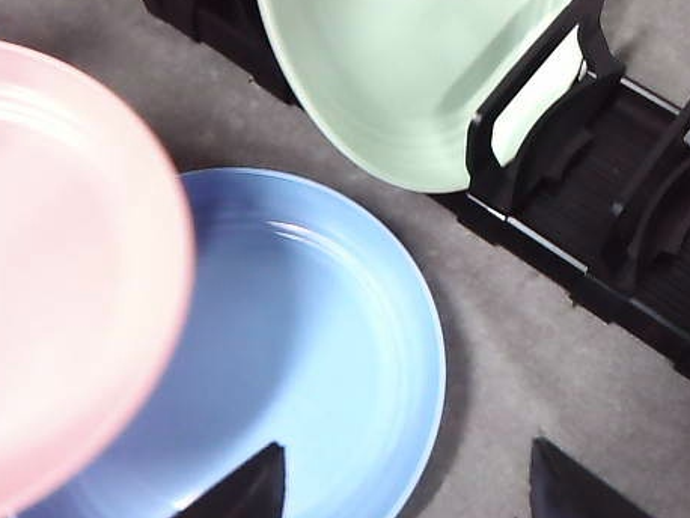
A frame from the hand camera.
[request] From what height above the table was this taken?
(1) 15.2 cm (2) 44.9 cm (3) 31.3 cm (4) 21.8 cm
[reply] 3
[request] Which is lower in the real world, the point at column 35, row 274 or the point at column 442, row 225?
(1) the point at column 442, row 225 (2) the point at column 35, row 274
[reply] 1
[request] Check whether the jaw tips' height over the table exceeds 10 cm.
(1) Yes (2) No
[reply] 1
